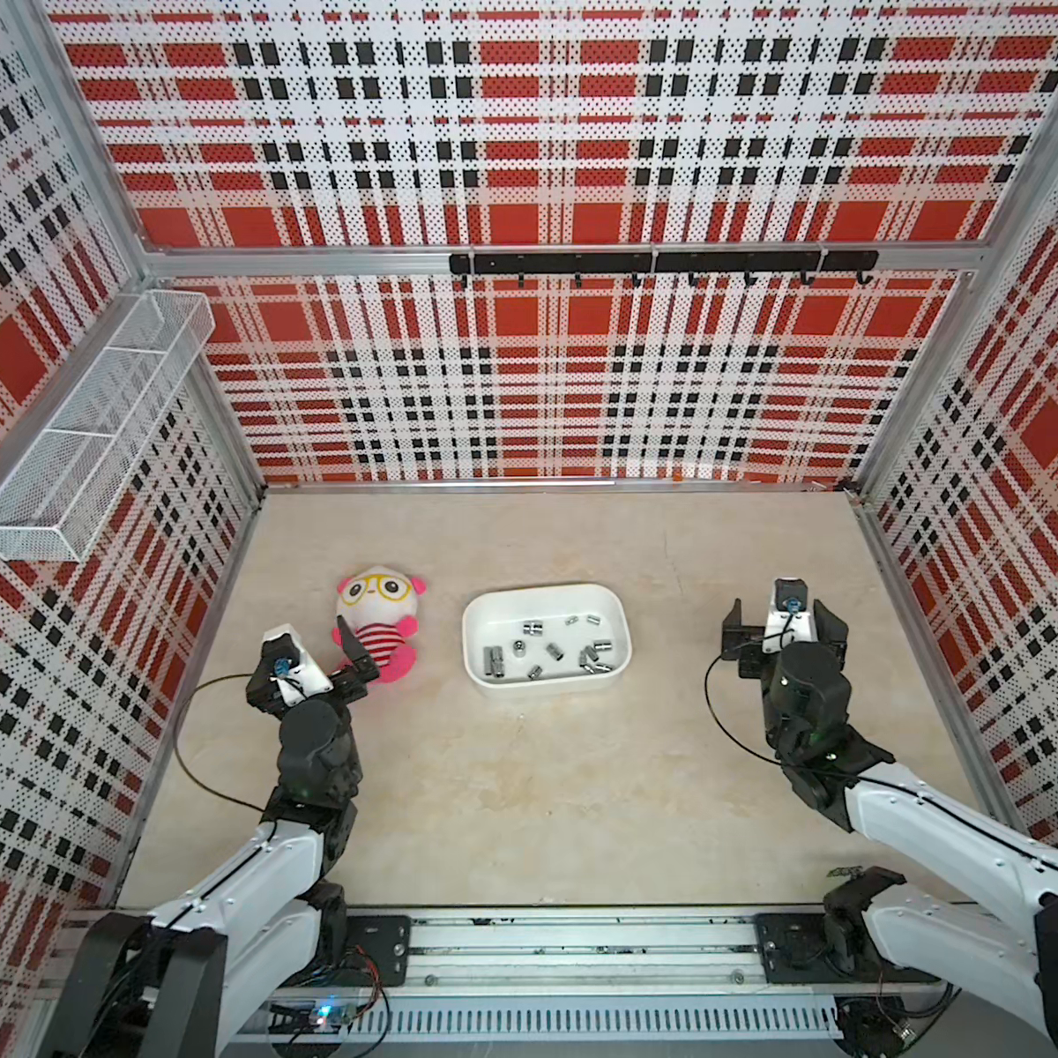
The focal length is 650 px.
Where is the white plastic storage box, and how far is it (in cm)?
(515, 635), 102.8 cm
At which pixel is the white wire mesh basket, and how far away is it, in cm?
(55, 506), 69.5 cm
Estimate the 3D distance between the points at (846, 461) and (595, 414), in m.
0.497
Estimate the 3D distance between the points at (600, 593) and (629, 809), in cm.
31.3
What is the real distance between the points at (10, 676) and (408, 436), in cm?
70.3
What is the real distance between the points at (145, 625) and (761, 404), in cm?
106.3
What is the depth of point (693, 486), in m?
1.285
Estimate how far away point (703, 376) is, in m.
1.114
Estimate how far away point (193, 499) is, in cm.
108.1
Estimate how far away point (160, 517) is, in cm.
98.4
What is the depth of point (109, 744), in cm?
85.8
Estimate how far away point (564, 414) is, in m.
1.183
